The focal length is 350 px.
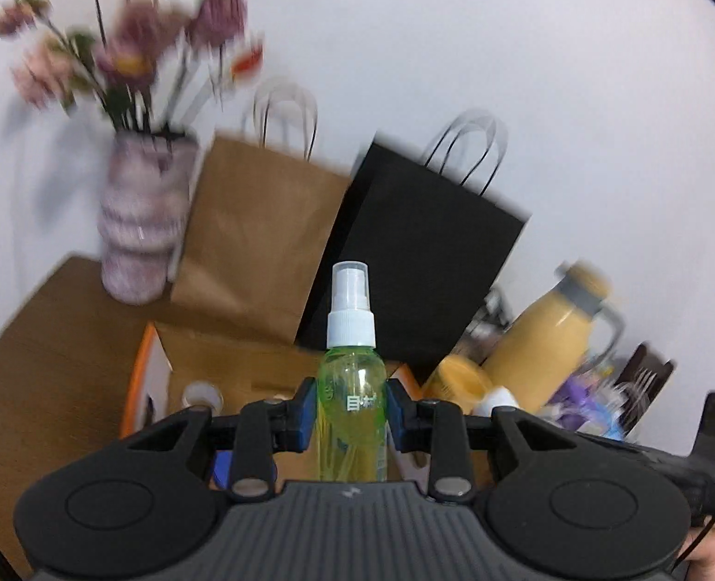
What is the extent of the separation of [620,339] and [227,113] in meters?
1.213

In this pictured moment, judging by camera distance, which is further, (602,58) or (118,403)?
(602,58)

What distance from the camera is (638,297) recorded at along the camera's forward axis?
0.806 m

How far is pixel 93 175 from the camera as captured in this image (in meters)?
0.414

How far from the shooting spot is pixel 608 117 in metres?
0.504

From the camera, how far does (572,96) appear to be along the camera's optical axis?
18.79 inches

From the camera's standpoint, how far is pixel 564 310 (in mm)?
468

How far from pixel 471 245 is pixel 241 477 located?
475mm

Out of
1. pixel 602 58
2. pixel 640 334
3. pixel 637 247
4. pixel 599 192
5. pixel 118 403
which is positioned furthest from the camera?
pixel 640 334

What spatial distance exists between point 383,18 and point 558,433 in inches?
20.81

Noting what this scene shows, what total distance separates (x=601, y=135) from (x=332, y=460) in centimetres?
75.2

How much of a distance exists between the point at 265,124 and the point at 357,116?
132 mm

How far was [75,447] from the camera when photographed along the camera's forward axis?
0.228 meters

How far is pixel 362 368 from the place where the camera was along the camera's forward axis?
0.136 metres

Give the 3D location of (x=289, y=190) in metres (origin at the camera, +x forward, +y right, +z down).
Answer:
(0.446, -0.090, -0.135)

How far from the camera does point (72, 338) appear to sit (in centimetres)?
32.8

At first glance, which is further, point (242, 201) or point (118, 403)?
point (242, 201)

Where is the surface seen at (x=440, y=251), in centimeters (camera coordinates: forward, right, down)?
(48.1, 11.8, -5.6)

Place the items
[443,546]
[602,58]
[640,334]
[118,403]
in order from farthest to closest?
1. [640,334]
2. [602,58]
3. [118,403]
4. [443,546]

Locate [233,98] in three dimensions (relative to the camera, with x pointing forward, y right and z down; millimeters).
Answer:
(412, -173, -272)

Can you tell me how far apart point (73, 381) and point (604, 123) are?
96.6 centimetres

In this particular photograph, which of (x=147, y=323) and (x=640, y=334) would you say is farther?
(x=640, y=334)

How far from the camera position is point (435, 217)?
1.495 ft
